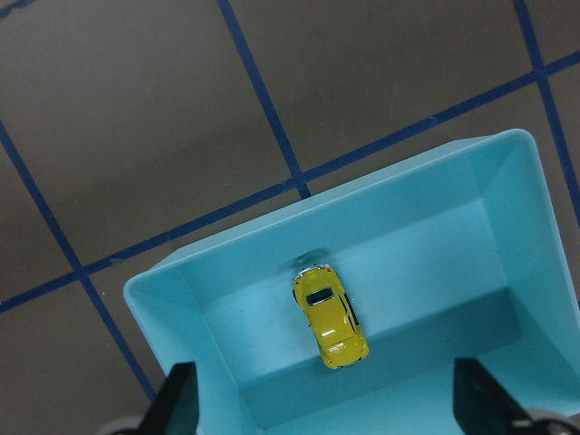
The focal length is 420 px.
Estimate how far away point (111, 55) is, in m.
0.38
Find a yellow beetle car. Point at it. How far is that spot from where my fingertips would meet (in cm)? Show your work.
Where the fingertips would meet: pixel (323, 372), depth: about 16.0 cm
Yellow beetle car: pixel (319, 292), depth: about 38.9 cm
Forward = object depth - fingertip depth = 38.9 - 16.0 = 22.9 cm
Right of the fingertips: about 1.1 cm
Down from the fingertips: about 1.2 cm
Distance = sqrt(forward^2 + right^2 + down^2) = sqrt(22.9^2 + 1.1^2 + 1.2^2) = 23.0 cm
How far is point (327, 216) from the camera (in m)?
0.41
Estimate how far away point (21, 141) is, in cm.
39.7
